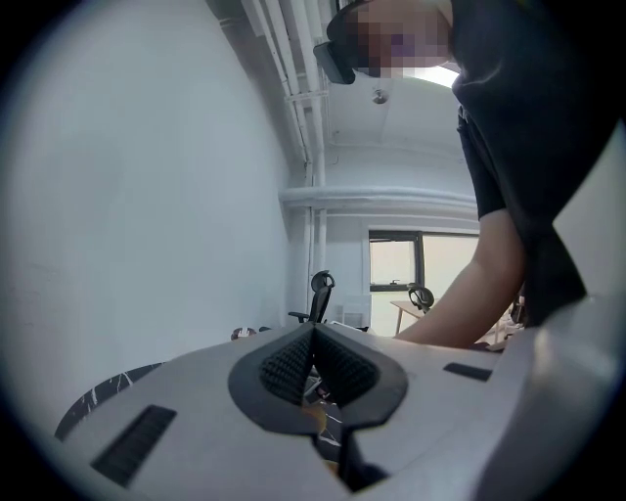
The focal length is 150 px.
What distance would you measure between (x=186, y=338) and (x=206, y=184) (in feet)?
2.69

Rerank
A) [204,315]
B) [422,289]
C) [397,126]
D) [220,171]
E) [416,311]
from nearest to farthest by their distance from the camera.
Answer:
[204,315]
[220,171]
[422,289]
[416,311]
[397,126]

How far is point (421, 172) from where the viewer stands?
1.90 m

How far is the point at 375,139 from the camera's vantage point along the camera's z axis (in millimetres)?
2078

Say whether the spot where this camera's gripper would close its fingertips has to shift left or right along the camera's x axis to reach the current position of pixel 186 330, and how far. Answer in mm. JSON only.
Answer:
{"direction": "left", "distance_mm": 624}

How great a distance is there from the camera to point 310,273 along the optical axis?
6.270 feet

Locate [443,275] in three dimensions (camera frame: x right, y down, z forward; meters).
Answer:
(2.360, 0.425, 2.127)

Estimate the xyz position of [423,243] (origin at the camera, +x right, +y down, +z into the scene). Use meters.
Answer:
(1.953, -0.152, 2.249)

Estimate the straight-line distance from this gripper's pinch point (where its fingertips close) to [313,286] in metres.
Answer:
1.09

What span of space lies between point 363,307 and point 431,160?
8.919ft

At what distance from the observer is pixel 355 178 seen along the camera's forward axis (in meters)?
2.01

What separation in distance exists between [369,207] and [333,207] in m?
0.51

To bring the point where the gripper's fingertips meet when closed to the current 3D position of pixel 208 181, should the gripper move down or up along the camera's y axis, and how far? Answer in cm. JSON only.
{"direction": "up", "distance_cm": 45.8}

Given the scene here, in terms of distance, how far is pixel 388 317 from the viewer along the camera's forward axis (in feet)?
7.15

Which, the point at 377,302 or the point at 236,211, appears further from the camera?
the point at 377,302

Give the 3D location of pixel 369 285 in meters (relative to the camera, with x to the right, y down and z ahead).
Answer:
(0.819, 0.480, 2.014)

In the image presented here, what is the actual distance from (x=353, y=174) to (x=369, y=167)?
0.29 metres

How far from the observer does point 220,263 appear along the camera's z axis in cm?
84.7

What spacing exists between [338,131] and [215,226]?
248.4 centimetres

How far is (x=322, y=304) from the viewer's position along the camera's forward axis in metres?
1.26

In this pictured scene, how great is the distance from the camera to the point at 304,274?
191.8 cm

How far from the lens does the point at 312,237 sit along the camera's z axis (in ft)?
6.54

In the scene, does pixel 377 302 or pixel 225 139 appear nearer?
pixel 225 139

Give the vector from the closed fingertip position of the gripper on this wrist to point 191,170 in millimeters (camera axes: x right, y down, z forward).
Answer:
(-619, -464, 460)

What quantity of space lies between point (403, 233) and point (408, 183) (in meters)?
0.82

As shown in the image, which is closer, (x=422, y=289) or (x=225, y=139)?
(x=225, y=139)

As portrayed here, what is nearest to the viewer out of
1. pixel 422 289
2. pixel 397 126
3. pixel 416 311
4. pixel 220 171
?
pixel 220 171
